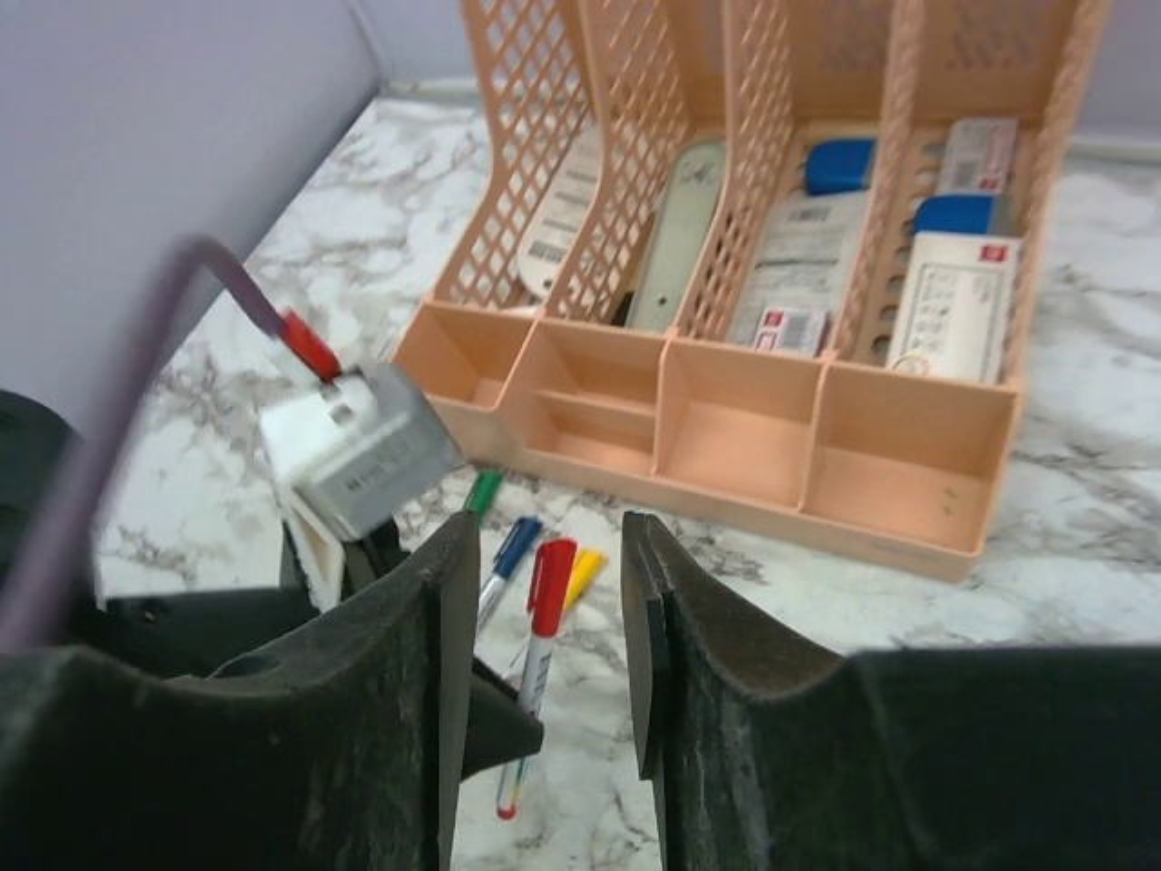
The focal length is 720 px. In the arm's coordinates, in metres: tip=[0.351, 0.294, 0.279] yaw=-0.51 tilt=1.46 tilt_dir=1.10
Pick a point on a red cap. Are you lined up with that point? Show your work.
Red cap: at (554, 554)
Where the gripper would land if lowered vertically: (716, 739)
Offset right in the picture ≈ -0.037 m
Offset up in the picture ≈ 0.044 m
Picture right, in the arm's axes = (cos(yaw), sin(yaw)) = (cos(-0.51), sin(-0.51)) = (0.873, -0.488)
Picture up, in the arm's axes = (-sin(yaw), cos(yaw)) = (0.488, 0.873)
Move = offset right × picture right + offset up × picture up = -0.037 × (0.873, -0.488) + 0.044 × (0.488, 0.873) = (-0.011, 0.056) m
New position = tip + move = (0.351, 0.294) + (-0.011, 0.056) = (0.340, 0.350) m
Length of the move = √((-0.011)² + 0.056²) = 0.057 m
Lined up (within 0.02 m)? 0.057 ≥ 0.02, so no
